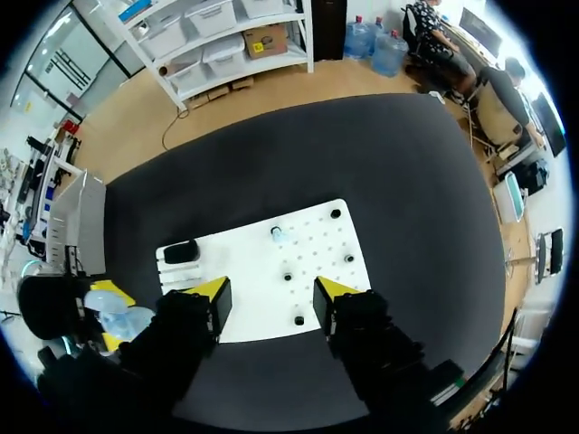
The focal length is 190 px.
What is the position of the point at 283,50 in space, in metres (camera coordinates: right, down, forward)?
(0.043, -1.296, 1.135)

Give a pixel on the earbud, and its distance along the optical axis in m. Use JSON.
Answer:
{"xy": [277, 235], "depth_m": 0.243}

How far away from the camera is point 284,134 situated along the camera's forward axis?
0.958 feet

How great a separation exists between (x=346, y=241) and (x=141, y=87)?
293.4 centimetres

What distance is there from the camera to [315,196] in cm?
26.1

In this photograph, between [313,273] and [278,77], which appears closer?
[313,273]

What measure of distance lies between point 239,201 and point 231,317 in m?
0.166

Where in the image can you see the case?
(118, 319)

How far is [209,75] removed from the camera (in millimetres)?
1152

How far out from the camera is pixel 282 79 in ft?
4.214

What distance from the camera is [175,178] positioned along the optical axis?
0.300 m

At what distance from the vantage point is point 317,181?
0.266 m

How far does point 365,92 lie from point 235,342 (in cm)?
162.4

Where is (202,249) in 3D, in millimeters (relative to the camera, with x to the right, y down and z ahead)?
(-108, 54, 253)

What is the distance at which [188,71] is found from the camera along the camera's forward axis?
1.003 metres

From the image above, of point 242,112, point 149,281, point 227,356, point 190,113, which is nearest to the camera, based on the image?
point 227,356

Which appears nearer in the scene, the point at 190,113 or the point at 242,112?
the point at 242,112

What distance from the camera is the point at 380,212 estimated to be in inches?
9.54

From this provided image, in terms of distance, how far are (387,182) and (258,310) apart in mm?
257
